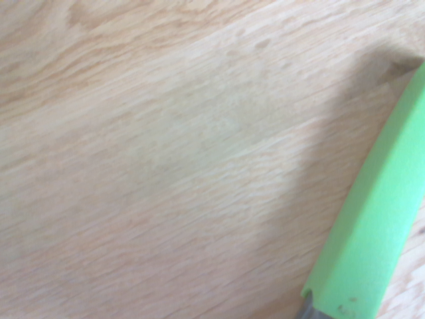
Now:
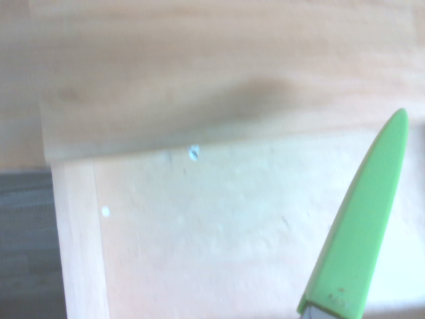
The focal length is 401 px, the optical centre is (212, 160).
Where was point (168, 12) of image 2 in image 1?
out of view
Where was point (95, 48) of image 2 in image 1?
out of view
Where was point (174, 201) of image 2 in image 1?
out of view
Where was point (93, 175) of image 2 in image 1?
out of view
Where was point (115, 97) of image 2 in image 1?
out of view
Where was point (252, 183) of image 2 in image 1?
out of view
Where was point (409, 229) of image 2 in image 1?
out of view
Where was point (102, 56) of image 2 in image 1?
out of view
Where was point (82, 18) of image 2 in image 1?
out of view
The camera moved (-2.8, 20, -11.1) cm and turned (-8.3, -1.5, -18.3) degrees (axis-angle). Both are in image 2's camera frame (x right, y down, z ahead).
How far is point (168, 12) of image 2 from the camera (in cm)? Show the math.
Same point in image 1: out of view, so can't triangulate
Depth: about 26.7 cm
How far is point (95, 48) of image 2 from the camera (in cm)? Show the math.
Same point in image 1: out of view, so can't triangulate
Depth: about 26.6 cm
